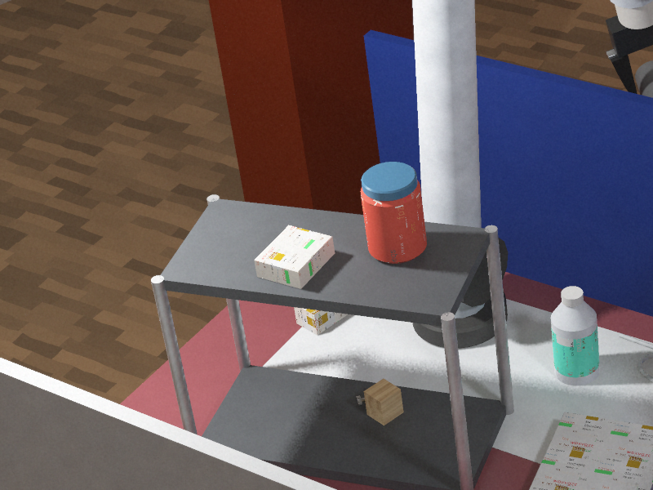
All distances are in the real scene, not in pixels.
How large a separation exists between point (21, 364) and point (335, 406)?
144.2 cm

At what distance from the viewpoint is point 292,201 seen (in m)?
3.98

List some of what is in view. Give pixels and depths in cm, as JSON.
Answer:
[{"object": "bottle", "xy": [575, 339], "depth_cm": 274.5}, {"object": "block", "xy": [384, 402], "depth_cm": 273.0}]

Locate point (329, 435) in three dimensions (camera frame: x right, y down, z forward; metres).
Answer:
(0.004, 0.262, 2.747)

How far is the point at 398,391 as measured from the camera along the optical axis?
8.996 ft

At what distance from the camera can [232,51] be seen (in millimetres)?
3835

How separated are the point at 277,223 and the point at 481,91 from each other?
578 mm

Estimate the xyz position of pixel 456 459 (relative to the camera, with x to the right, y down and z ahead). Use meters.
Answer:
(0.174, 0.287, 2.676)

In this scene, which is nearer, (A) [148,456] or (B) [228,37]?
(A) [148,456]

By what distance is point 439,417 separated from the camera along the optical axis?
2.75 metres

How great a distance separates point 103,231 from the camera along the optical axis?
4444 mm

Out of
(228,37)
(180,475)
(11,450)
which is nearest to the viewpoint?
(180,475)

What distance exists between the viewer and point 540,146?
309.2cm

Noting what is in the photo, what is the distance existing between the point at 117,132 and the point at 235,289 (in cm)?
228.0

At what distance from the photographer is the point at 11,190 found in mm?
4627

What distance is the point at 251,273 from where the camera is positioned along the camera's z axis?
8.444 feet

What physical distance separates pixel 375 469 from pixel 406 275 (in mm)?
304

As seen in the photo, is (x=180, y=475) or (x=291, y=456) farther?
(x=291, y=456)
